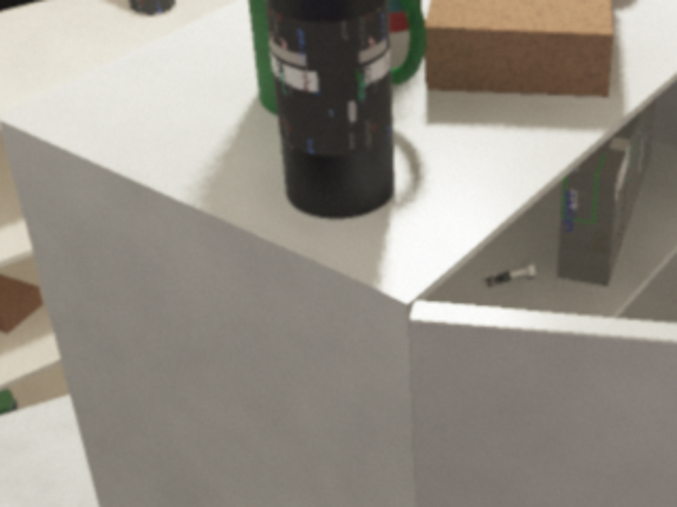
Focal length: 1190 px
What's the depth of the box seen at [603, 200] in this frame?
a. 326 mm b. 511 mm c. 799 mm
c. 799 mm
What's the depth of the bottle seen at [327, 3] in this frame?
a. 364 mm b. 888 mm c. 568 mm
c. 568 mm
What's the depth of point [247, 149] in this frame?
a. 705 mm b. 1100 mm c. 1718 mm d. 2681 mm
a. 705 mm
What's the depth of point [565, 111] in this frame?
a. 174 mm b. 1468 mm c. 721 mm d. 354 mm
c. 721 mm
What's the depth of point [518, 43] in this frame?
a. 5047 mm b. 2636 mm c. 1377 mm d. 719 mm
d. 719 mm
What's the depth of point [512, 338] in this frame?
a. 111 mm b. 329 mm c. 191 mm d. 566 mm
d. 566 mm
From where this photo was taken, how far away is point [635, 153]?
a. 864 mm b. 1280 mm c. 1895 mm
a. 864 mm
